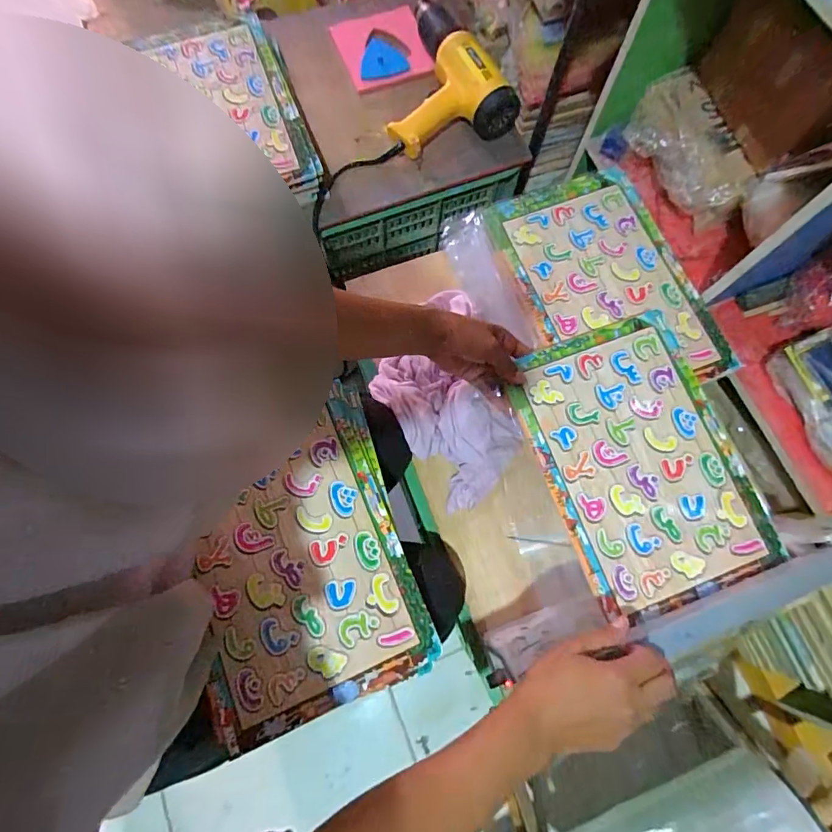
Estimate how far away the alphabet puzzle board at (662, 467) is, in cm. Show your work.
Edges: (587, 332), (702, 596)
Actual span ≈ 31.4 cm
Span in pixels = √((702 − 587)² + (596 − 332)²) = 288 px
Focal length ≈ 470 px
Distance from the camera = focal length × actual span / span in pixels = 470 × 31.4 / 288 = 51.2 cm
